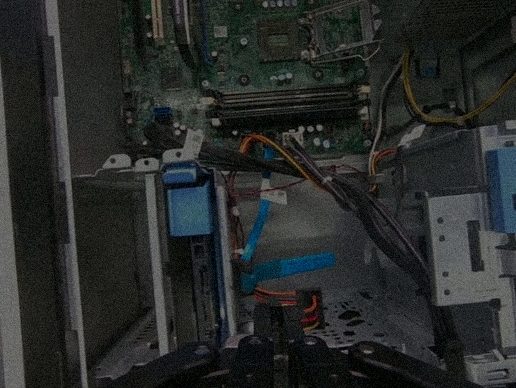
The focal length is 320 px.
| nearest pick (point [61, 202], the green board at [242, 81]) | Point [61, 202]. |
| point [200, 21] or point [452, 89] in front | Point [200, 21]. |
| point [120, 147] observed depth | 290 mm. |
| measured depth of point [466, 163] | 192 mm. |
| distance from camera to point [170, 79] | 315 mm. |
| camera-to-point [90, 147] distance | 226 mm. |
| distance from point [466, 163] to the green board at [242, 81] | 211 mm. |
